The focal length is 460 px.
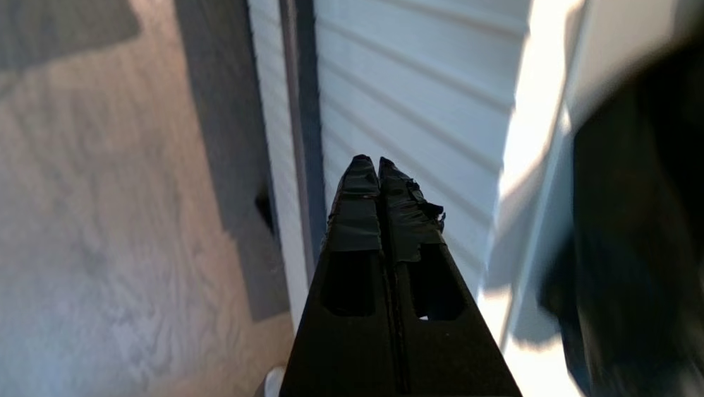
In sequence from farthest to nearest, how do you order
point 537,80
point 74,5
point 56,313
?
point 56,313 > point 74,5 > point 537,80

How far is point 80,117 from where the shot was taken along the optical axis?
1.517 feet

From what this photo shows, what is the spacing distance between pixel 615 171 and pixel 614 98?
0.024m

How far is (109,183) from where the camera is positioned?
50.9cm

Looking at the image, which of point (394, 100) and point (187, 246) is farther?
point (187, 246)

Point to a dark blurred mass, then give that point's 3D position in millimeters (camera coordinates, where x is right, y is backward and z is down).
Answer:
(670, 226), at (92, -133, 8)

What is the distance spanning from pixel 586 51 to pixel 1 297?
2.066 ft

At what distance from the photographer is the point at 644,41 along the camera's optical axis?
5.48 inches

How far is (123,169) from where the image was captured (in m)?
0.509

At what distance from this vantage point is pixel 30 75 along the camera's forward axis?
1.392 feet

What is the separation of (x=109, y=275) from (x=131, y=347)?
13.3 cm

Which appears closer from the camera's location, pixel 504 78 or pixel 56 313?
pixel 504 78

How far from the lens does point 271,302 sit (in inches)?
28.21

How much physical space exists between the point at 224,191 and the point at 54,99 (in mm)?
216

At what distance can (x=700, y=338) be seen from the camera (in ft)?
0.421

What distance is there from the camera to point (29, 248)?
49.9 cm

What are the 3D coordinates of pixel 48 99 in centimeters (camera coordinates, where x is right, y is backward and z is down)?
(-30.6, -44.0, -10.0)

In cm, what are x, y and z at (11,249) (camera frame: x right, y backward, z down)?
(-38.4, -49.0, 5.7)

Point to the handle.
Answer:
(302, 85)
